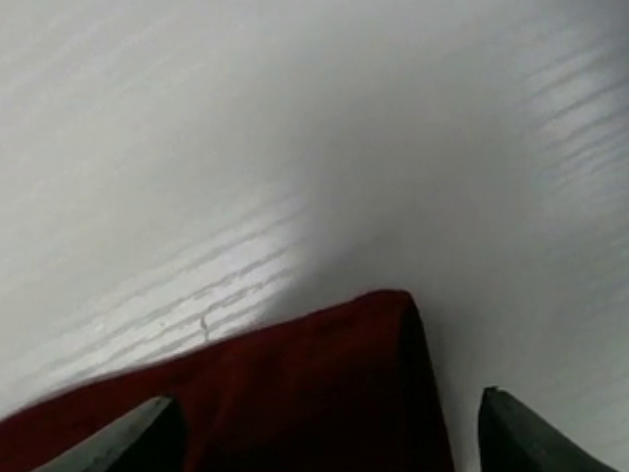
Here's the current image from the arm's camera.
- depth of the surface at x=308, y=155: 17 cm.
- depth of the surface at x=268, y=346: 17 cm.
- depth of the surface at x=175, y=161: 18 cm.
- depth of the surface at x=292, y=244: 18 cm.
